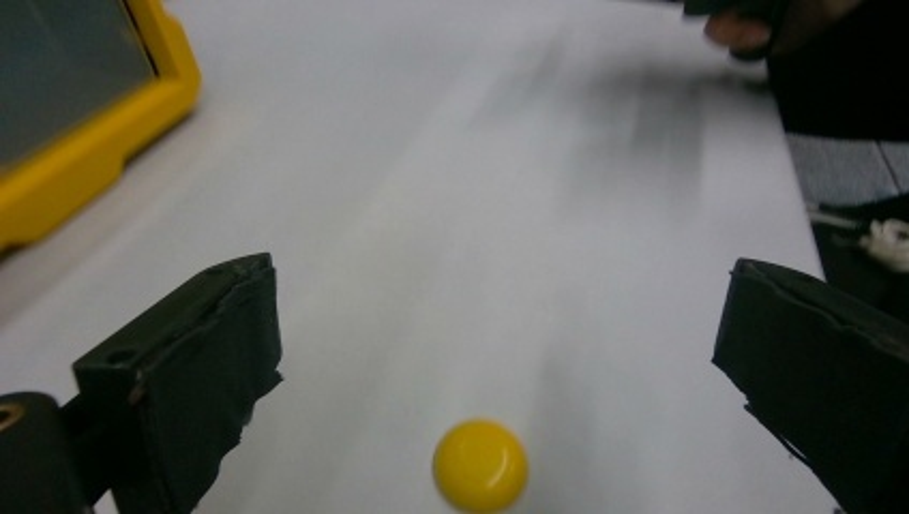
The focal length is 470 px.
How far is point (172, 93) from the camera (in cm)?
25.7
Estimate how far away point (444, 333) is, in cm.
18.3
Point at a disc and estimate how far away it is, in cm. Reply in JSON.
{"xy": [479, 463], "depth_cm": 14.4}
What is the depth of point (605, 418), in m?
0.161
